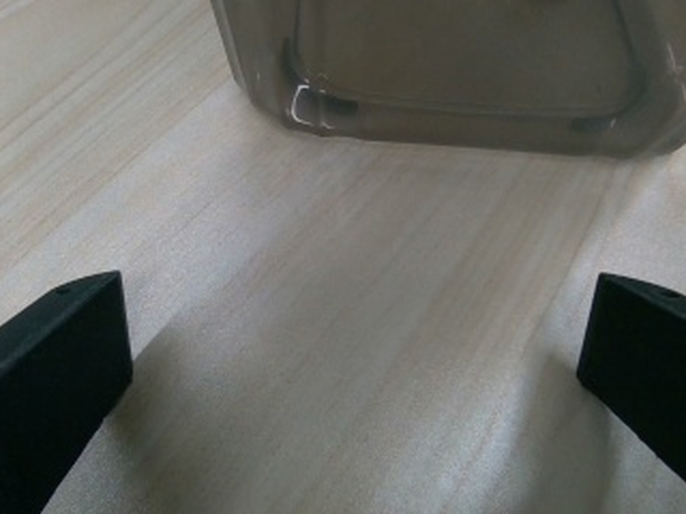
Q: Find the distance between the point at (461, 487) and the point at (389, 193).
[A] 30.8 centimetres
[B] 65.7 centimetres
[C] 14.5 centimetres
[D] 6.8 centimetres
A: D
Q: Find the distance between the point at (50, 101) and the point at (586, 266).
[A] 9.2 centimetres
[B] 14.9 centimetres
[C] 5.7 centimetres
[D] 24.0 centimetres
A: B
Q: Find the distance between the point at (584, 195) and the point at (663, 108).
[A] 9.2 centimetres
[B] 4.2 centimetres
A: B
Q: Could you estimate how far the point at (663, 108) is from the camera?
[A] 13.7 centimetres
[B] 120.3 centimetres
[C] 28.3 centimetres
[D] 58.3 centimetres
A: A
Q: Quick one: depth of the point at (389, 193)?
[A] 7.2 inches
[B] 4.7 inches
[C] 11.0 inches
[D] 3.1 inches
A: B
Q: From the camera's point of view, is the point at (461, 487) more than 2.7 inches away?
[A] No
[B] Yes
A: B
